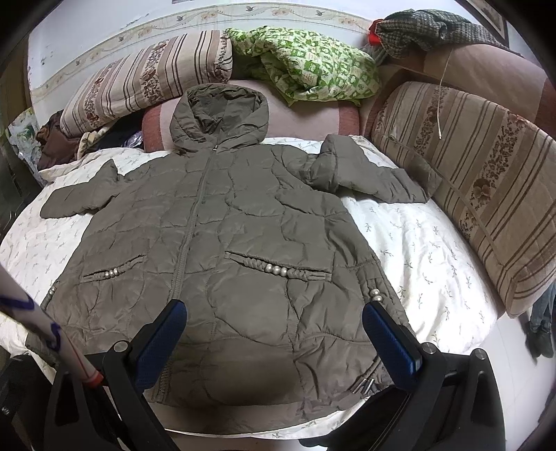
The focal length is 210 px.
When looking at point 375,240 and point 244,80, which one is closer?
point 375,240

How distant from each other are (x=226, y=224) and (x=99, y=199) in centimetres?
34.2

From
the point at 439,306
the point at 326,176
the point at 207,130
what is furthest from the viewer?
the point at 207,130

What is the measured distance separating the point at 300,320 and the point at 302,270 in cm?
6.6

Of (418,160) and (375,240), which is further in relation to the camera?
(418,160)

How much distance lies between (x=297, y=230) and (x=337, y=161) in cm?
19.2

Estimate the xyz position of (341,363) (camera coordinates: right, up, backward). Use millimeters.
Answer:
(67, -124, -181)

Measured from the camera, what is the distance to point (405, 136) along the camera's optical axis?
0.53 m

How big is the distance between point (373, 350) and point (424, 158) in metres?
0.56

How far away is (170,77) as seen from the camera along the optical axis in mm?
493

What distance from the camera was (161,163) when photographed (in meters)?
0.50

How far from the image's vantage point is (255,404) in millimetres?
156

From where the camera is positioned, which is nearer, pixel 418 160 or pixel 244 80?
pixel 418 160

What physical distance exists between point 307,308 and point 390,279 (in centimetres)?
14.6

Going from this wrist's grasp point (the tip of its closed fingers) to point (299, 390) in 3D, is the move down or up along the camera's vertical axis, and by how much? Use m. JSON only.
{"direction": "down", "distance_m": 0.110}

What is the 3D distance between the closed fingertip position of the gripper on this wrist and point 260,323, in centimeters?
10.4

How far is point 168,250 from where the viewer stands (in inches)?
11.31

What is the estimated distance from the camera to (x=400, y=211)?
415mm

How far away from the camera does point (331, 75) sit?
488mm

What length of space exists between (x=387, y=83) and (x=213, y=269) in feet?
2.74

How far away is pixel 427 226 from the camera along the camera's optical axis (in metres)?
0.38

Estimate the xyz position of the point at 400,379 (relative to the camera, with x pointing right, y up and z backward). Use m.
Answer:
(0.051, -0.056, -0.061)

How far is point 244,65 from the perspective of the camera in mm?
643

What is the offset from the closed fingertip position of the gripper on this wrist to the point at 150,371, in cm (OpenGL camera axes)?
(-5.1, -1.7, 6.6)

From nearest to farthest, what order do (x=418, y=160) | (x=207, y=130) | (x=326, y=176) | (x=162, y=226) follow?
(x=162, y=226) → (x=326, y=176) → (x=418, y=160) → (x=207, y=130)

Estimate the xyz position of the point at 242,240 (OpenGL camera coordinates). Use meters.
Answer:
(-0.046, -0.001, -0.300)

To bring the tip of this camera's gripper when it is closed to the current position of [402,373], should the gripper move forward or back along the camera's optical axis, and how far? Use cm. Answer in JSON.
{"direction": "back", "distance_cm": 6.8}
